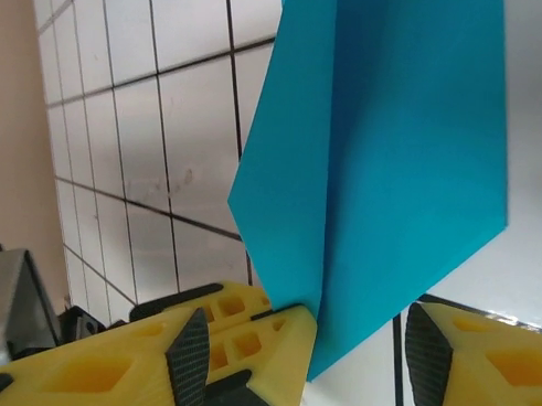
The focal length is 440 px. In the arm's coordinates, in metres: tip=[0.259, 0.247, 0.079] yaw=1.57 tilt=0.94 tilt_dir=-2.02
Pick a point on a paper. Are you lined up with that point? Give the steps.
Paper: at (370, 184)
Going straight down, the gripper lands at: (474, 260)
Offset right in the picture ~ -0.041 m
Offset up in the picture ~ 0.020 m
Picture right, in the arm's axes = (cos(yaw), sin(yaw)) = (cos(1.57), sin(1.57)) = (0.001, 1.000)
Picture up, in the arm's axes = (-sin(yaw), cos(yaw)) = (-1.000, 0.001)
Move = offset right * picture right + offset up * picture up = -0.041 * (0.001, 1.000) + 0.020 * (-1.000, 0.001) = (-0.020, -0.041) m
New position = tip + move = (0.259, 0.247) + (-0.020, -0.041) = (0.239, 0.206) m
Distance to move = sqrt((-0.020)**2 + (-0.041)**2) = 0.046 m
Lined up (within 0.02 m)? 0.046 >= 0.02, so no
